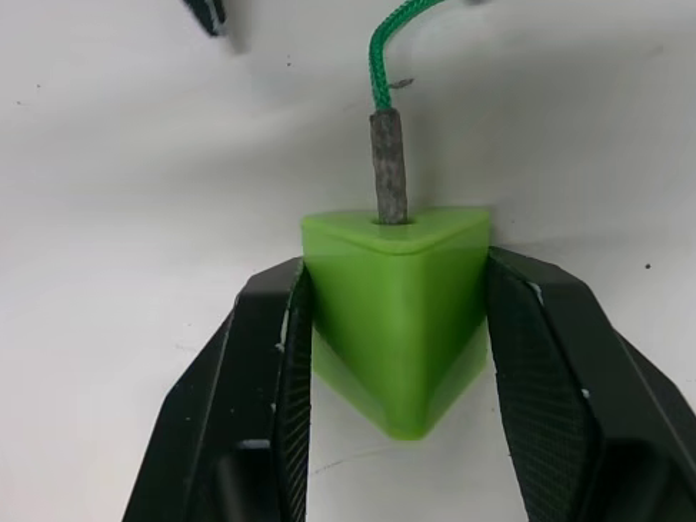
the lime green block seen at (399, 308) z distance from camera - 3.0 in
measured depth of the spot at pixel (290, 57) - 3.9 in
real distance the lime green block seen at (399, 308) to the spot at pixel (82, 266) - 2.6 in
